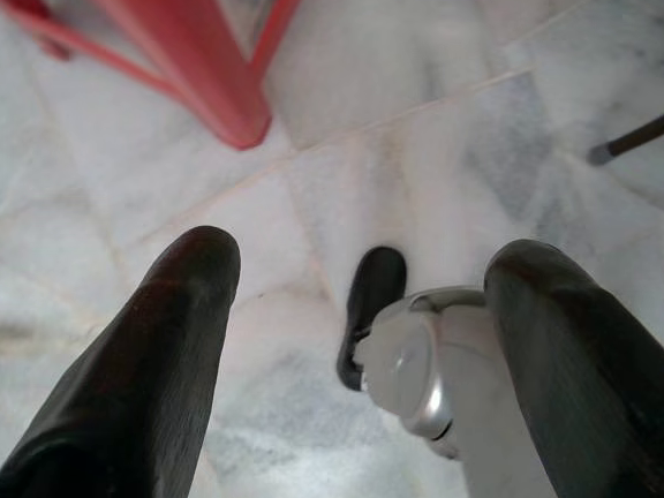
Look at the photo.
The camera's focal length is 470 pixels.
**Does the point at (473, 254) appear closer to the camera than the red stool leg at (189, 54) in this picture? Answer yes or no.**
no

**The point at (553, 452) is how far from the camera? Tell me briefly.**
3.0 inches from the camera.

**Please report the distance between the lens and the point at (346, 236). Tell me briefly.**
Depth: 25.3 inches.

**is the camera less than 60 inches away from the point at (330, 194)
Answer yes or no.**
yes

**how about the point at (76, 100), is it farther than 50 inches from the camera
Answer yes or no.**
no

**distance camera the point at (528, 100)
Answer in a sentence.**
The camera is 24.9 inches from the point at (528, 100).

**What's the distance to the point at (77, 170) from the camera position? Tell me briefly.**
Approximately 25.3 inches.

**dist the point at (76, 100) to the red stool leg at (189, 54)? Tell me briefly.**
About 13.1 inches apart.

